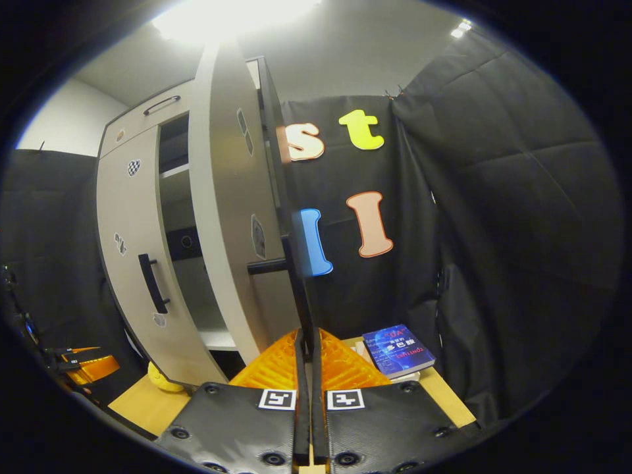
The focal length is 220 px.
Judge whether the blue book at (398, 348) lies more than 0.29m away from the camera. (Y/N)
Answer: Y
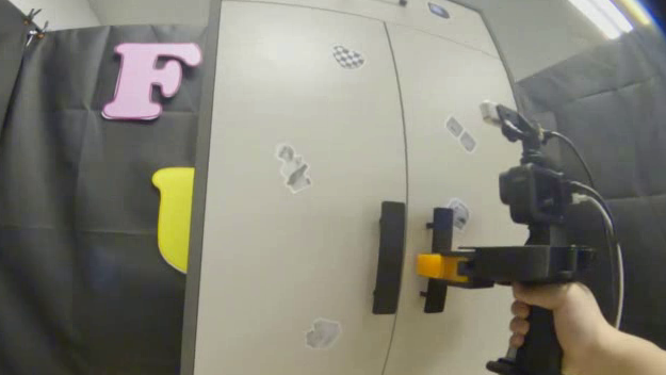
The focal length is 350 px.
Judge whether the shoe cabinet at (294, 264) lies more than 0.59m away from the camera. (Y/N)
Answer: N
